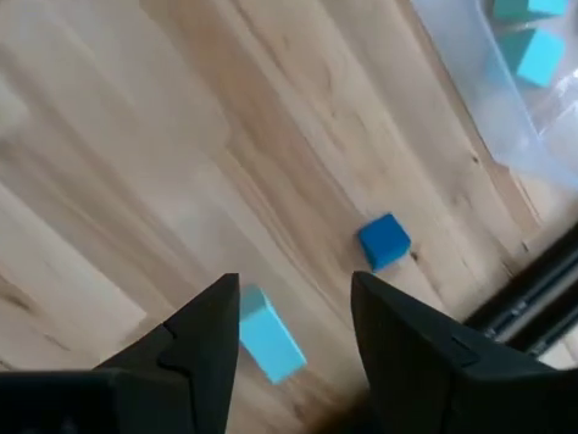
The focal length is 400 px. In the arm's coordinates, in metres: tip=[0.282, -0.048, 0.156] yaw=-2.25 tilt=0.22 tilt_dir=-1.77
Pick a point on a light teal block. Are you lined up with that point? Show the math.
Light teal block: pixel (531, 48)
Where the gripper would land: (231, 184)
Offset right in the image ≈ 0.195 m
Offset up in the image ≈ 0.090 m
Image right, in the arm's axes = (cos(yaw), sin(yaw)) = (cos(-2.25), sin(-2.25)) = (-0.628, -0.778)
Image up, in the arm's axes = (-sin(yaw), cos(yaw)) = (0.778, -0.628)
Move = offset right × image right + offset up × image up = 0.195 × (-0.628, -0.778) + 0.090 × (0.778, -0.628) = (-0.052, -0.208) m
New position = tip + move = (0.282, -0.048) + (-0.052, -0.208) = (0.230, -0.256) m
Length of the move = √((-0.052)² + (-0.208)²) = 0.214 m
Lined up (within 0.02 m)? 0.214 ≥ 0.02, so no
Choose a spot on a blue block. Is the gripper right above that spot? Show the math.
Blue block: pixel (384, 239)
Where the gripper would land: (231, 184)
Offset right in the image ≈ 0.114 m
Offset up in the image ≈ -0.044 m
Image right, in the arm's axes = (cos(yaw), sin(yaw)) = (cos(-2.25), sin(-2.25)) = (-0.628, -0.778)
Image up, in the arm's axes = (-sin(yaw), cos(yaw)) = (0.778, -0.628)
Move = offset right × image right + offset up × image up = 0.114 × (-0.628, -0.778) + (-0.044) × (0.778, -0.628) = (-0.106, -0.061) m
New position = tip + move = (0.282, -0.048) + (-0.106, -0.061) = (0.176, -0.109) m
Length of the move = √((-0.106)² + (-0.061)²) = 0.122 m
Lined up (within 0.02 m)? 0.122 ≥ 0.02, so no
